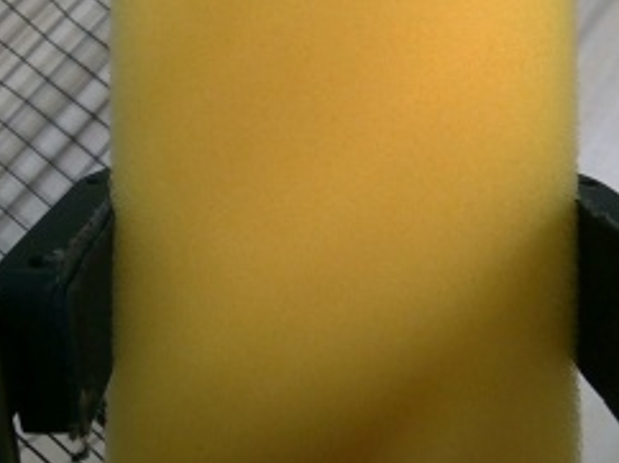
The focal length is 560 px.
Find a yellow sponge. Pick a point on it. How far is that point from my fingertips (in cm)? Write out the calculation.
Where the fingertips would meet: at (331, 198), depth ≈ 11.4 cm
Yellow sponge: at (341, 39), depth ≈ 7.2 cm
Ahead = object depth - fingertip depth = 7.2 - 11.4 = -4.2 cm
Right of the fingertips ≈ -0.2 cm
Down from the fingertips ≈ -2.3 cm
Distance = sqrt(ahead^2 + right^2 + down^2) = sqrt((-4.2)^2 + (-0.2)^2 + (-2.3)^2) = 4.8 cm
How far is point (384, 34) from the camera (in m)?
0.072
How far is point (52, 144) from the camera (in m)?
0.229
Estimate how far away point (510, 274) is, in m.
0.075
